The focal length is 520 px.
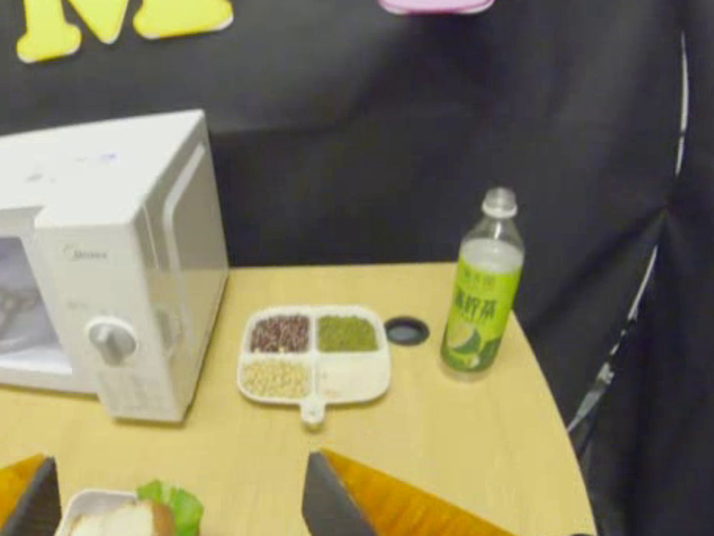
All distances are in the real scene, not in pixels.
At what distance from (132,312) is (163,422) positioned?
0.532 ft

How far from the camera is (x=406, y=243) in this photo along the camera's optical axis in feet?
2.553

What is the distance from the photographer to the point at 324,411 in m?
0.482

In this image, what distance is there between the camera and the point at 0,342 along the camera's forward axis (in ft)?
1.495

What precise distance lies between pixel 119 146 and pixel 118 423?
33.6cm

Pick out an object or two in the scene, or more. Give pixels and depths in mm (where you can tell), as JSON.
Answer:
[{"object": "small white dish", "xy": [74, 514]}, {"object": "microwave", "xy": [82, 242], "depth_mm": 320}, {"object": "green bottle", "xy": [483, 287], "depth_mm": 450}, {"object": "divided tray", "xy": [317, 353], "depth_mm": 548}]

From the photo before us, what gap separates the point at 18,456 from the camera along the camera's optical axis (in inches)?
14.63

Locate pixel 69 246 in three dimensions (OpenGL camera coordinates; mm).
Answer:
(-207, 18, -321)

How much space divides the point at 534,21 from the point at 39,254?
707mm

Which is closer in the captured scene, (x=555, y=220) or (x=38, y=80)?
(x=38, y=80)

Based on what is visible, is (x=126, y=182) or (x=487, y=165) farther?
(x=487, y=165)

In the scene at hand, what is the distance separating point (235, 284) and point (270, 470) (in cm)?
34.7

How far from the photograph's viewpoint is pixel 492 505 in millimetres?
380

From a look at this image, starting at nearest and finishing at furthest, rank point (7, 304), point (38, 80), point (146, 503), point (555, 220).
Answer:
point (146, 503), point (7, 304), point (38, 80), point (555, 220)

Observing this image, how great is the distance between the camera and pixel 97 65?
608 mm

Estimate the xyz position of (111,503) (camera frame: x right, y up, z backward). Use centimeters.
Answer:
(-17.1, -21.1, -31.2)

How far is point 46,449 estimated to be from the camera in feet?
1.271

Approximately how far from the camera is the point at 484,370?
1.703ft
